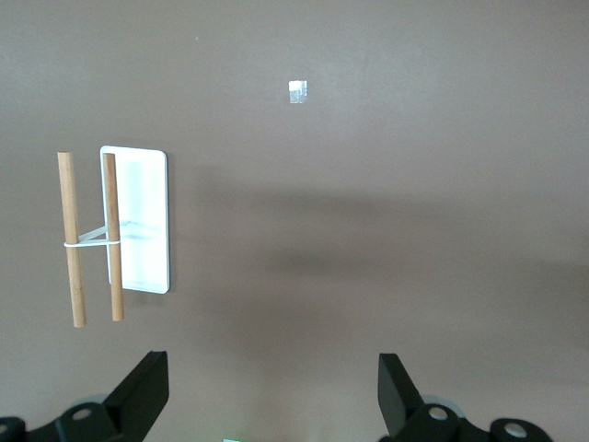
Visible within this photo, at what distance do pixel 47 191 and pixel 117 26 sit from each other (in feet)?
0.973

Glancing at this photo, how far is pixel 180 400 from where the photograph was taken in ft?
2.231

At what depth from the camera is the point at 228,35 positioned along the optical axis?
1.640 ft

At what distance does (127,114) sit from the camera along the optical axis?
1.799ft

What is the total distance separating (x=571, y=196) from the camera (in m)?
0.499

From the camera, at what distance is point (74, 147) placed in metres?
0.574

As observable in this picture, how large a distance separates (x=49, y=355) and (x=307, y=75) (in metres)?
0.711

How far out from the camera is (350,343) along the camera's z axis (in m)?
0.602

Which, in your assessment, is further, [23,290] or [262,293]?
[23,290]

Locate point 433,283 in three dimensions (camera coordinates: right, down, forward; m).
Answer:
(0.214, 0.091, 0.557)

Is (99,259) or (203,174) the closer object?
(203,174)

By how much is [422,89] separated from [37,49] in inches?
22.71

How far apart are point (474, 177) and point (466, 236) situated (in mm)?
88

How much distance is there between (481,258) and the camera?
1.762ft

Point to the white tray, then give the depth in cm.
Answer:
(139, 218), 58.5 cm

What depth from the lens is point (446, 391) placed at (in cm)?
60.4

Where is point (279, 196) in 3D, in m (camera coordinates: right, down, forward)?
(-0.028, -0.044, 0.552)

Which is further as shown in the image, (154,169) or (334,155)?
(154,169)
